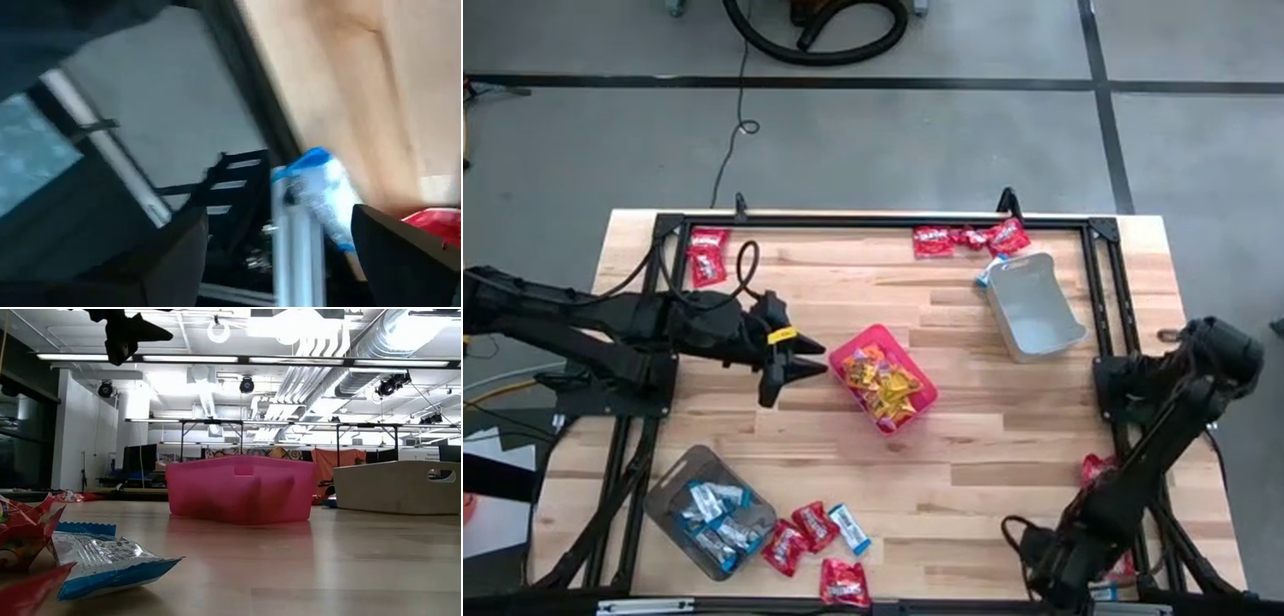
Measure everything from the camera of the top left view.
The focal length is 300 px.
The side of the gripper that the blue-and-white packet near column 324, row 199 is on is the right.
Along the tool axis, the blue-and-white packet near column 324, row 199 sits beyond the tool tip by 4.1 cm.
